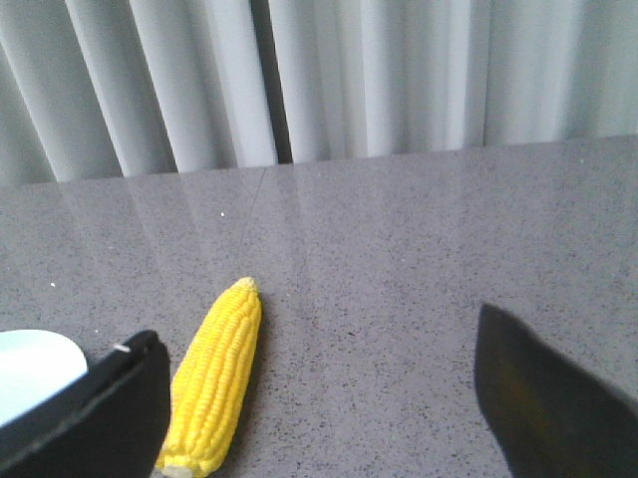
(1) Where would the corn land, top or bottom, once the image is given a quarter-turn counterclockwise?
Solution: bottom
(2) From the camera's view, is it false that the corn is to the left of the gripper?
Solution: no
